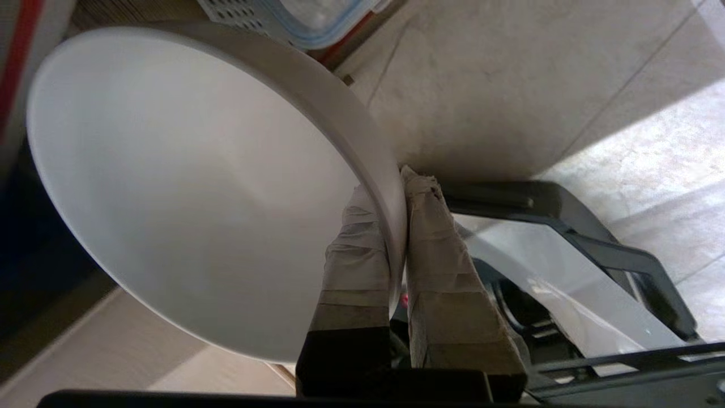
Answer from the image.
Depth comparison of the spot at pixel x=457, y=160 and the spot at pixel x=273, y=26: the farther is the spot at pixel x=457, y=160.
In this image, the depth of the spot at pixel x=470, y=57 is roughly 573 mm.
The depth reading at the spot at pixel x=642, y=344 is 450 mm.
